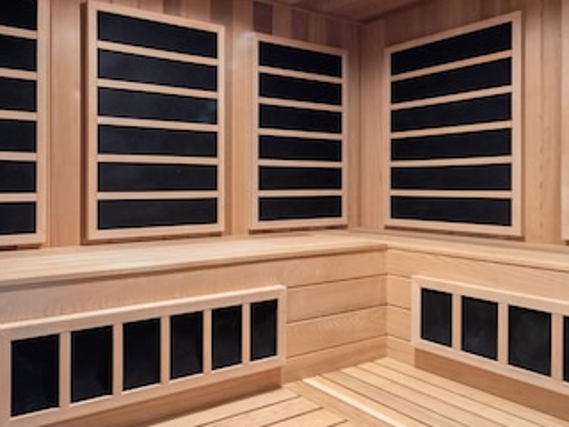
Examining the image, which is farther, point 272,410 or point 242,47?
point 242,47

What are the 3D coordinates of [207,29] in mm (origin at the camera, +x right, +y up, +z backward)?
(-340, 782, -1931)

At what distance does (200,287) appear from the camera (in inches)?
57.4

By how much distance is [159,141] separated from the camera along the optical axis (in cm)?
179

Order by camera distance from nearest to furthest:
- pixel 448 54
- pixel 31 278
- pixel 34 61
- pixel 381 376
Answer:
pixel 31 278
pixel 34 61
pixel 381 376
pixel 448 54

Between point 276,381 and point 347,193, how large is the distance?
118cm

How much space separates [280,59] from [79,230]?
123 cm

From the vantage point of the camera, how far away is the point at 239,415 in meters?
1.49

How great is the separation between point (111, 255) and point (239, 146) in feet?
2.70

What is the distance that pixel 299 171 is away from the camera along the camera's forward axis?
2331mm

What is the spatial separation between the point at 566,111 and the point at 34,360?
201 cm

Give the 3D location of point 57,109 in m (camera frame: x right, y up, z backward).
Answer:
(-0.82, 0.38, -1.54)

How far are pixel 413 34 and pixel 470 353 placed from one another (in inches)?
57.6

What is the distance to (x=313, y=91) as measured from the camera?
238cm

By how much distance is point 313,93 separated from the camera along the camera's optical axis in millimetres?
2384

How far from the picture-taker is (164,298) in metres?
1.37

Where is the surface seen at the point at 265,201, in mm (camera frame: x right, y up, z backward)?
(-110, 56, -2184)

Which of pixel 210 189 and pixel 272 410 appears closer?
pixel 272 410

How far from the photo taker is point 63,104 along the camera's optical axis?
60.9 inches

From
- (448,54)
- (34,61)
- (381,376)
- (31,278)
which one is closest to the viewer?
(31,278)

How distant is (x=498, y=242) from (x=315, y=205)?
29.9 inches

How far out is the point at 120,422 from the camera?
130cm

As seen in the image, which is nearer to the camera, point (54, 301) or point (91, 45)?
point (54, 301)
